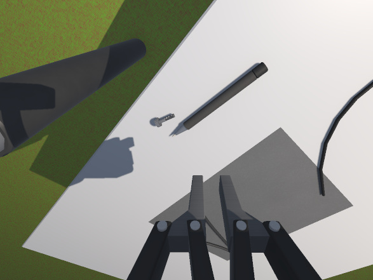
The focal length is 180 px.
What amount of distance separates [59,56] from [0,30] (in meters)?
0.253

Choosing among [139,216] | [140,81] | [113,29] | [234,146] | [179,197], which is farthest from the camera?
[140,81]

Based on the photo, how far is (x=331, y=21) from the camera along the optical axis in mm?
167

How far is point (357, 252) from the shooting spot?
41.0 centimetres

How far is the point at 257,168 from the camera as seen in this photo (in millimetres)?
275

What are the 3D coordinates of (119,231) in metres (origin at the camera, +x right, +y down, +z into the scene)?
(-0.140, 0.193, 0.389)

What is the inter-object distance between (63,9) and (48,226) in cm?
88.2

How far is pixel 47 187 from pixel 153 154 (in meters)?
1.601

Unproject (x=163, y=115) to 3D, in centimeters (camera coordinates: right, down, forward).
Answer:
(-2.9, -3.2, 23.2)

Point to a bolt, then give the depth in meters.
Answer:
[162, 120], 0.227 meters

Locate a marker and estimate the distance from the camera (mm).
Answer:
(224, 97), 203 mm

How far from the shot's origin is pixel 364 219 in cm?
33.8

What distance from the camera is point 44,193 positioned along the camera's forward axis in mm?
1490

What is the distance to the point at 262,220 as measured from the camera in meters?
0.350

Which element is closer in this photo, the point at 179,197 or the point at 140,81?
the point at 179,197

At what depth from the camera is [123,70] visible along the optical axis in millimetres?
608

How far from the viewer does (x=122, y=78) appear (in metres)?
0.947

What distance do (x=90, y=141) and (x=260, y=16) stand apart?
123.3cm

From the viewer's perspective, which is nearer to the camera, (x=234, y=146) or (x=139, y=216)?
(x=234, y=146)
